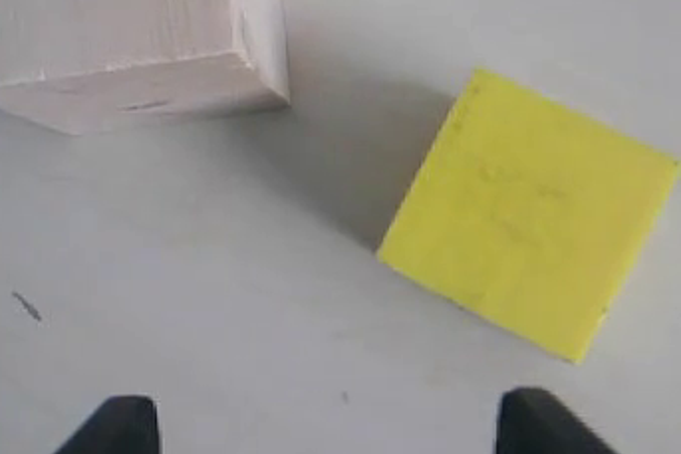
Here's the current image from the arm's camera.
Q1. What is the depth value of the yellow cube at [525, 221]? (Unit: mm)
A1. Somewhere near 259 millimetres.

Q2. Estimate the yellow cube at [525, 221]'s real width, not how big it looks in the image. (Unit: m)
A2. I'd put it at 0.059 metres.

